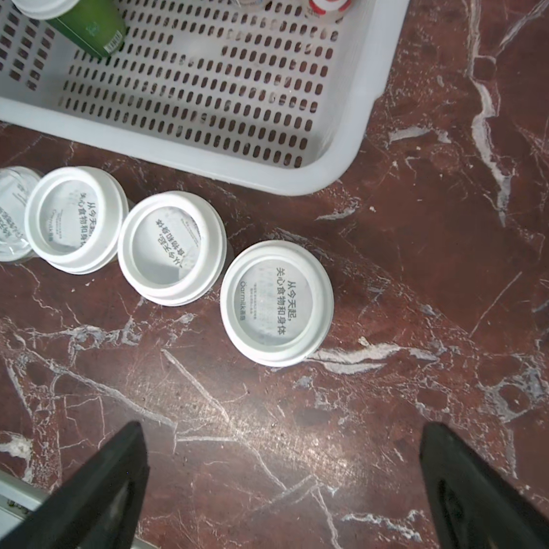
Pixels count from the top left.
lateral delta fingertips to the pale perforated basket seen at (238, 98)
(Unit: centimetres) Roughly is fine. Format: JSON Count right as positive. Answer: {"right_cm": -4}
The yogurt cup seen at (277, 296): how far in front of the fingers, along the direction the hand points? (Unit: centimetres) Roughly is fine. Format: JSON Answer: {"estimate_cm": 11}
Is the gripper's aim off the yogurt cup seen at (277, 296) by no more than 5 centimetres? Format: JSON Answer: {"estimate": true}
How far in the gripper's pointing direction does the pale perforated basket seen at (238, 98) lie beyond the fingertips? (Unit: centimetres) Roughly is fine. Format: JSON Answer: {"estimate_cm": 26}
